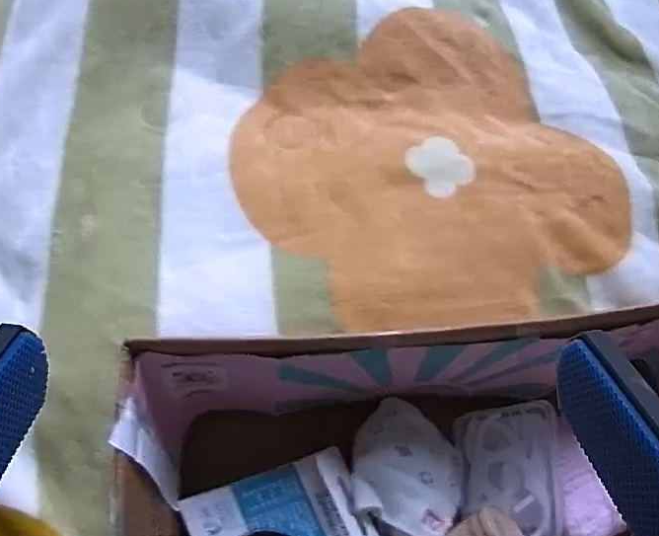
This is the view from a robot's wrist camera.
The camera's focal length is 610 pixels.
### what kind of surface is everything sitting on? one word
Blanket

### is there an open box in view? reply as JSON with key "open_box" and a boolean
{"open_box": true}

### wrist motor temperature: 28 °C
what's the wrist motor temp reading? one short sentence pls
The wrist motor temperature is 28 °C.

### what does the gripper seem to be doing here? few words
Packing or unpacking small items

### Is the point at (377, 477) nearer to the point the photo was taken from than the point at (411, 147)?
Yep.

### For this image, determine the depth of the patterned pouch seen at (407, 470).
0.315 m.

